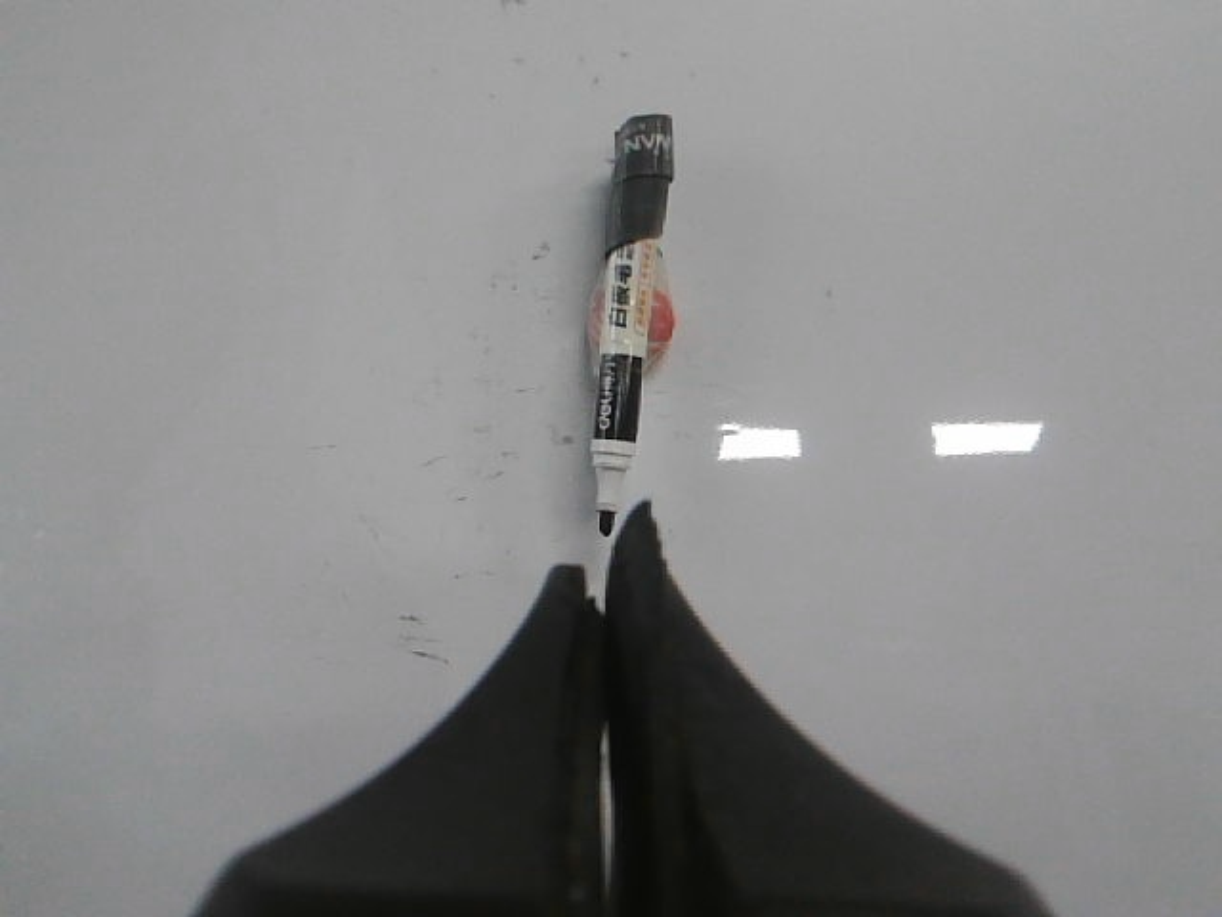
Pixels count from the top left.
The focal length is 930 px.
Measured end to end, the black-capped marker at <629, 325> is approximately 13.8 centimeters.
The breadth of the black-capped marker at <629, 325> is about 1.6 centimeters.
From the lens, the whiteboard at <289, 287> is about 33.8 centimeters away.
